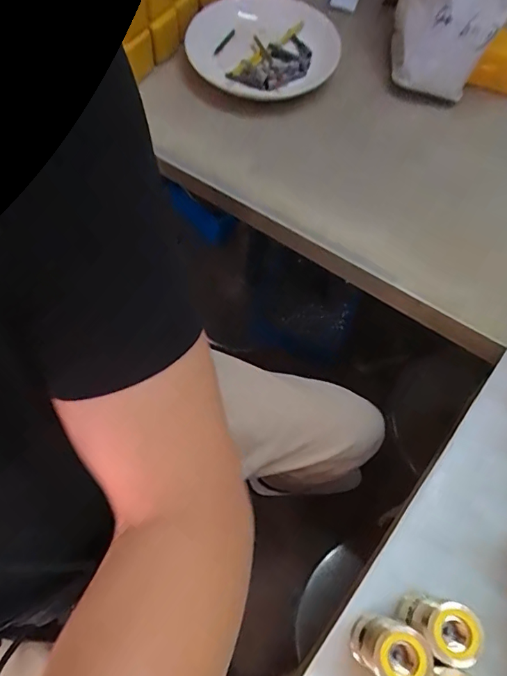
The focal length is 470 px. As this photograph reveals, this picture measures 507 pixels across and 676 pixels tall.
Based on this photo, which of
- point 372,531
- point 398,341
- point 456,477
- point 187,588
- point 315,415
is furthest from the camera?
point 398,341

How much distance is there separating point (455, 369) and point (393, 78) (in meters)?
0.702

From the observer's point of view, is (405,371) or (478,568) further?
(405,371)

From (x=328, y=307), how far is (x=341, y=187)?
1.586ft

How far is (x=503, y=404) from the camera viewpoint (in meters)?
0.471

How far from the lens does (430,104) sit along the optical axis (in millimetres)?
618

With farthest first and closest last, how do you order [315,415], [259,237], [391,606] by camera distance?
[259,237], [315,415], [391,606]

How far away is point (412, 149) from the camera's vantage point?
0.675 meters

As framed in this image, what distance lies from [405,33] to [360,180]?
237 millimetres

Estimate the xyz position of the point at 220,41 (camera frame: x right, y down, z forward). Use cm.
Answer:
(-4.6, -40.4, 65.2)

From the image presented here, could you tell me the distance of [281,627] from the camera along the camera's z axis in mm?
986

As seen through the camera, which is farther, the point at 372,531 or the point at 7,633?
the point at 372,531

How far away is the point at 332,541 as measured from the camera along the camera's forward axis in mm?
1087

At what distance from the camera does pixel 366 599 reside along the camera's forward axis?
408 mm

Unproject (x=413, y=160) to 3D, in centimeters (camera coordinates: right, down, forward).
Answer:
(23.0, -25.4, 69.3)

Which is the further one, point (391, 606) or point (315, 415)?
point (315, 415)

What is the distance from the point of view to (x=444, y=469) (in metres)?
0.451

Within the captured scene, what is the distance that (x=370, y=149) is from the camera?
0.731 meters

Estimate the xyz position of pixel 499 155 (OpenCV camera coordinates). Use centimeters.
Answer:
(37.9, -28.1, 75.0)

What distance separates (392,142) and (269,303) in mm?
744

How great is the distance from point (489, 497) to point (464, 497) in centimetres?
2.5

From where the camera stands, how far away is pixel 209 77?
61.8 centimetres

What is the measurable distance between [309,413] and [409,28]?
475 millimetres
